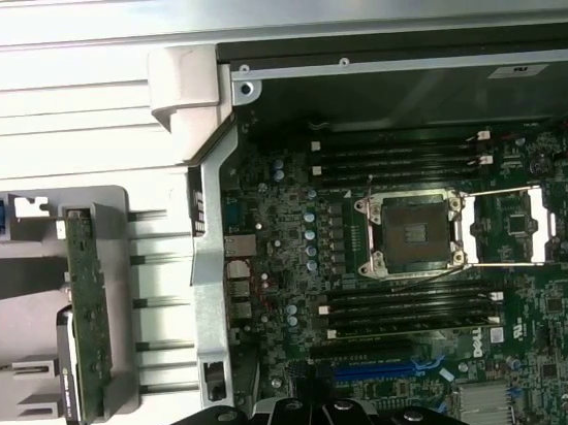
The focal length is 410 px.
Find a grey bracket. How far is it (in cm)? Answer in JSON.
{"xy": [190, 87], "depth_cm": 19.9}
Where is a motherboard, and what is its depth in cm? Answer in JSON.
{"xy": [402, 260], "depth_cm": 35.0}
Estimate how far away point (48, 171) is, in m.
0.368
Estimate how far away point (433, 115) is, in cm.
32.4
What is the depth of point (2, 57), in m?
0.365
